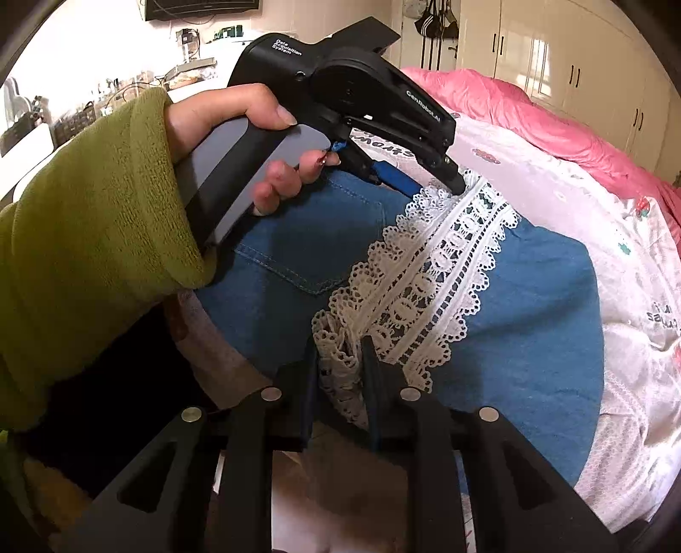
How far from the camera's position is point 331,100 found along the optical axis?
11.3 cm

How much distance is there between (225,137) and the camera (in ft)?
0.356

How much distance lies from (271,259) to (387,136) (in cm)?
10.3

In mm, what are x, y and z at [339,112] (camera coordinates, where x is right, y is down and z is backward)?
(0, -94, -124)

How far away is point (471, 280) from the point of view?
0.470 ft

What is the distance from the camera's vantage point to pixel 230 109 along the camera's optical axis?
99mm

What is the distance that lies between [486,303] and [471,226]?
61 mm

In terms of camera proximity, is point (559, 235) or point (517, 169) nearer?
point (559, 235)

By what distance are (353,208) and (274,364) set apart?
0.127 m

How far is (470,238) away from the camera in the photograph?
161 millimetres

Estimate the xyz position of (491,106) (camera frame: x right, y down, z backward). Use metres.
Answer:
(0.474, -0.539, -0.574)

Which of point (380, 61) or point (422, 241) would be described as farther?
point (422, 241)

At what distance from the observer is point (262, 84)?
10.1 centimetres

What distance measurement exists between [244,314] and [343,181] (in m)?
0.139

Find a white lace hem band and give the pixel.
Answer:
(430,289)

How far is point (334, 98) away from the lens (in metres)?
0.112

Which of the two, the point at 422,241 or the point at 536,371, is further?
the point at 422,241

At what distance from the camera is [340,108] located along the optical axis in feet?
0.394
